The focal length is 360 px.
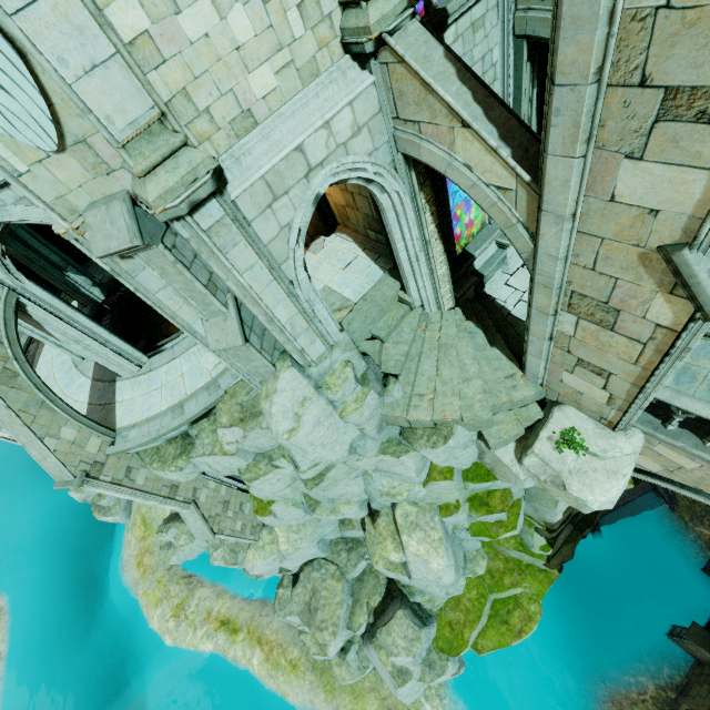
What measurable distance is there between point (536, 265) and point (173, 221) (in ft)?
20.2

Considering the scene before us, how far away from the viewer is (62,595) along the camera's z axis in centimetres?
2944

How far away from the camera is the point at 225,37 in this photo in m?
4.81

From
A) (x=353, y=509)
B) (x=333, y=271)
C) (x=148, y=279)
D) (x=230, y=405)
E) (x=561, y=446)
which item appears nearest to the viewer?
(x=148, y=279)

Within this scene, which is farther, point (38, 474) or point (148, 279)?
point (38, 474)

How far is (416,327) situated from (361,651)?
1776 cm

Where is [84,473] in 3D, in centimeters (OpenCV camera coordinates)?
(-814, 356, 1070)

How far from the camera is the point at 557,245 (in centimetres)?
591

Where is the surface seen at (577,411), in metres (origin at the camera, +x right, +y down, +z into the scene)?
(5.92, 1.49, 9.45)

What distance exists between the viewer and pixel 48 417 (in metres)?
10.1

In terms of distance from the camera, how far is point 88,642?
88.0 feet

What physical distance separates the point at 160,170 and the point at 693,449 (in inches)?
458

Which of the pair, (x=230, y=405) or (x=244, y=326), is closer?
(x=244, y=326)

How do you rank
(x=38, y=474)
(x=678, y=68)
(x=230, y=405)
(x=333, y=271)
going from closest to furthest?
(x=678, y=68) → (x=230, y=405) → (x=333, y=271) → (x=38, y=474)

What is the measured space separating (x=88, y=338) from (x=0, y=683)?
31.3m

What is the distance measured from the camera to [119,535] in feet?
93.7

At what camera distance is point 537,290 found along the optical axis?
7051 mm

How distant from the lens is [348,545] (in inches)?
698

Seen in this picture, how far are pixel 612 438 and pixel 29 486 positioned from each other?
162 ft

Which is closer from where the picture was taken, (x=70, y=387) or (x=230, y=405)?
(x=230, y=405)

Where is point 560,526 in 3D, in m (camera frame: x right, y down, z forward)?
(8.57, 7.14, 14.79)

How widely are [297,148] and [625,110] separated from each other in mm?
4412

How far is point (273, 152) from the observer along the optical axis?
566cm
